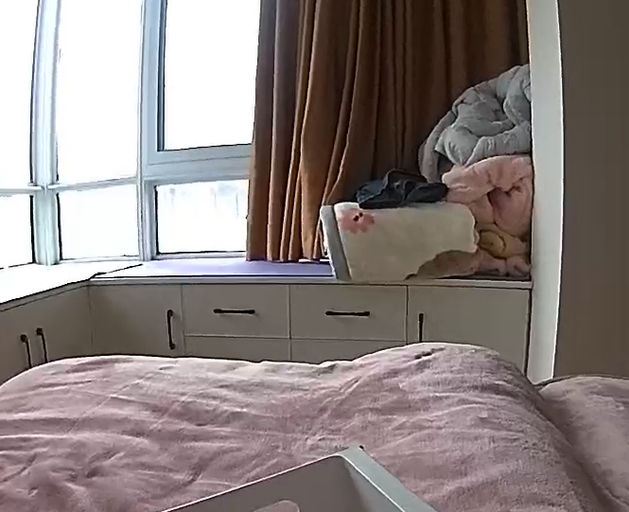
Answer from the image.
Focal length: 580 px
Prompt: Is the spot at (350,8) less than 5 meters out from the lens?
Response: Yes.

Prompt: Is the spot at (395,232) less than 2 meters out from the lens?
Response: Yes.

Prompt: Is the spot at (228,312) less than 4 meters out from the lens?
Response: Yes.

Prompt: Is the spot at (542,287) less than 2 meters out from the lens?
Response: Yes.

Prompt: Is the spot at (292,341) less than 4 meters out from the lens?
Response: Yes.

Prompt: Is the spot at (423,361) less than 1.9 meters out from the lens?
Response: Yes.

